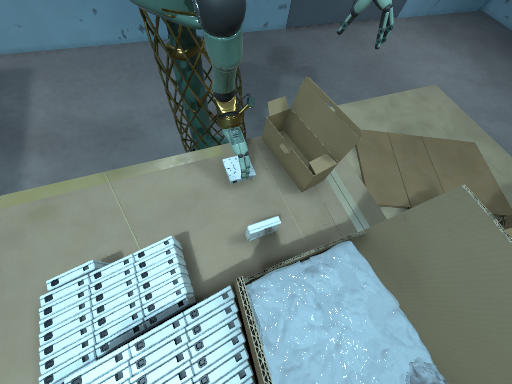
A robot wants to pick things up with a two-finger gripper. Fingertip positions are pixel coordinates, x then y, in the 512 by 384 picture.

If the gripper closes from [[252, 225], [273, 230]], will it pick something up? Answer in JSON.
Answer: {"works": false, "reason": "too_narrow"}

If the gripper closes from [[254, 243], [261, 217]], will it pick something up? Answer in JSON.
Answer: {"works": true}

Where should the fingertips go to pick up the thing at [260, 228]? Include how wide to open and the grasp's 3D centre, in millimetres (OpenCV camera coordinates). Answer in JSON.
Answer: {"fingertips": [[257, 219], [269, 237]], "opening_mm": 57, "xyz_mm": [20, 96, 528]}

